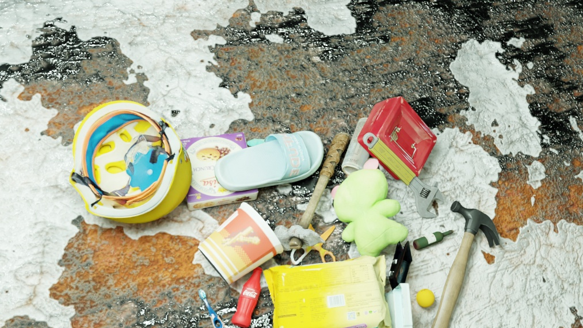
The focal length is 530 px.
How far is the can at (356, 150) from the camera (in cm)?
121.9
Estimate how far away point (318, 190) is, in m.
1.115
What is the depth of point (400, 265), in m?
1.097
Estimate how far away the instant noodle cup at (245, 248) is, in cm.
103.0
